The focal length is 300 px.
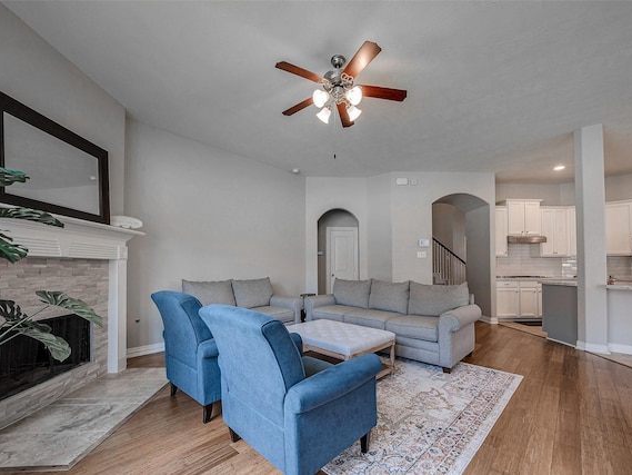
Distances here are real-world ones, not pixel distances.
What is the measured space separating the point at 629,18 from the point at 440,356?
3169 mm

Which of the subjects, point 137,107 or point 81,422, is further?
point 137,107

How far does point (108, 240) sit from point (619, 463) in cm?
439

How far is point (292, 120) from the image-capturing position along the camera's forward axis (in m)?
3.70

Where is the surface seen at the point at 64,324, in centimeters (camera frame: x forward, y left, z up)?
(272, 229, -79)

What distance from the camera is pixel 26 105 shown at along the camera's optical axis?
2.31 meters

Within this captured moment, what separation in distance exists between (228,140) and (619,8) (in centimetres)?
412

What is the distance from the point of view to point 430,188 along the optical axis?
5.76m

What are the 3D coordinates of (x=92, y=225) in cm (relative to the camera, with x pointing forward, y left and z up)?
(267, 201, 11)

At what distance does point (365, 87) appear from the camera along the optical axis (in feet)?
7.80

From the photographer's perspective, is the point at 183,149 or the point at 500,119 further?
the point at 183,149

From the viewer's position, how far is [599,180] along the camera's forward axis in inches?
151

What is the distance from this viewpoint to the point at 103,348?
122 inches

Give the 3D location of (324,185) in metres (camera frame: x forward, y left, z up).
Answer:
(6.30, -0.19, 1.11)

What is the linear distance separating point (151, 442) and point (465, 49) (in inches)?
147

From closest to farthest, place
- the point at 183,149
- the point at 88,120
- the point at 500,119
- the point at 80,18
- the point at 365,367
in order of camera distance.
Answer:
the point at 365,367
the point at 80,18
the point at 88,120
the point at 500,119
the point at 183,149

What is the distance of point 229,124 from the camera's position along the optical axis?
3817 mm

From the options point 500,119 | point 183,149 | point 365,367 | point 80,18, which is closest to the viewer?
point 365,367

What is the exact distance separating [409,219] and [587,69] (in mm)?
3360

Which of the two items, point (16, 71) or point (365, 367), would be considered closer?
point (365, 367)

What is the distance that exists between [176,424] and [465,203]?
6.31 metres

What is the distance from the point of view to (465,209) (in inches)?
262

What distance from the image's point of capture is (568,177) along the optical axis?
607cm
